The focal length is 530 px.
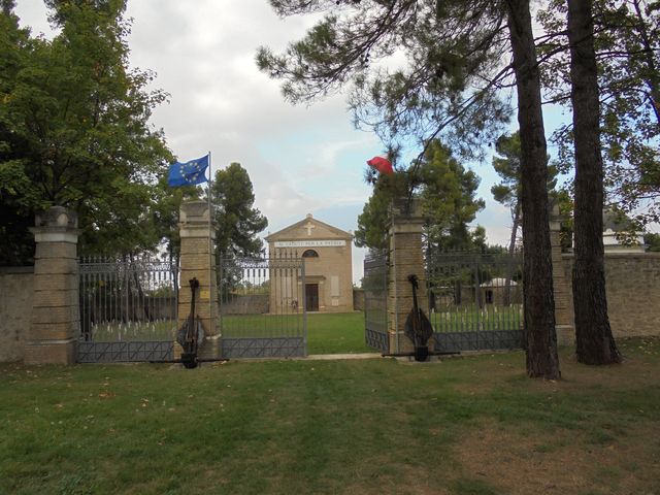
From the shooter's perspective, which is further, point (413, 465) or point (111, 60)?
point (111, 60)

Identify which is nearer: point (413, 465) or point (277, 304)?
point (413, 465)

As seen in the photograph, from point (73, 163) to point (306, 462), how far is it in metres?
10.8

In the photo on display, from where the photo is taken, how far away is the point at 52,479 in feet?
14.5

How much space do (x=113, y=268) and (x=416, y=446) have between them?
26.0 ft

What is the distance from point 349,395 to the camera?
739 cm

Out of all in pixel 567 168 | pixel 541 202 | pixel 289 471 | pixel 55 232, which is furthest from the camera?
pixel 567 168

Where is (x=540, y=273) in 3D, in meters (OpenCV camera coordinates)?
(3.10, 0.39, 7.83)

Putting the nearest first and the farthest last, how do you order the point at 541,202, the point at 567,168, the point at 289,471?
the point at 289,471 → the point at 541,202 → the point at 567,168

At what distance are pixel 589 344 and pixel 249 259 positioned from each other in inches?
254

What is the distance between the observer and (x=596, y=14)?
375 inches

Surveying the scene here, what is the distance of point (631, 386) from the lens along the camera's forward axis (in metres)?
7.36

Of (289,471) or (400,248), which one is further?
(400,248)

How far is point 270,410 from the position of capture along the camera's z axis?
667cm

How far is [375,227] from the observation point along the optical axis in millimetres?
38250

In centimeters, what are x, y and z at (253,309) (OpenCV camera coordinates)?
(-169, 138, 1176)

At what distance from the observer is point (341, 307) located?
3903 centimetres

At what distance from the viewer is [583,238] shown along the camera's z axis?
9.29 metres

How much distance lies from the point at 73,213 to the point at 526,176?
8723 millimetres

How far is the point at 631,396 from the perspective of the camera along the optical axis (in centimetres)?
674

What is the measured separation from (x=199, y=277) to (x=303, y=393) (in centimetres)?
396

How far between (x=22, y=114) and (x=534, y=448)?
37.4 feet

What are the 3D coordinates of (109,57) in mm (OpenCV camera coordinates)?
(-5486, -4740, 13281)
